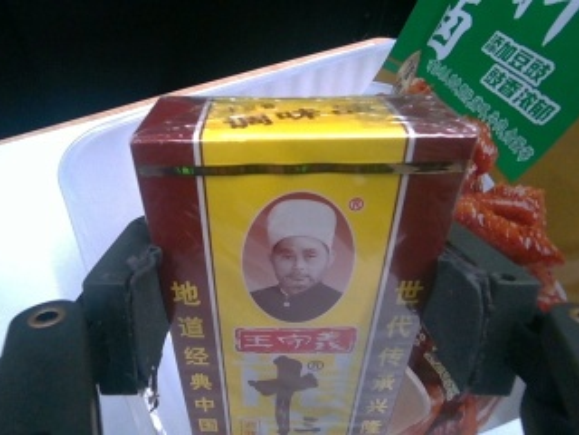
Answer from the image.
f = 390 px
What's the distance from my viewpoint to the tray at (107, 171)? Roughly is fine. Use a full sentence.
The camera is separated from the tray at (107, 171) by 15 cm.
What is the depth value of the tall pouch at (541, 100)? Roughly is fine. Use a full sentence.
From the lens, the tall pouch at (541, 100) is about 12 cm away.
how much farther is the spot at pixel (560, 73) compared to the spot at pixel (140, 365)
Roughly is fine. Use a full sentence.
Subtracting the depth of the spot at pixel (140, 365) from that of the spot at pixel (560, 73) gives 5 cm.
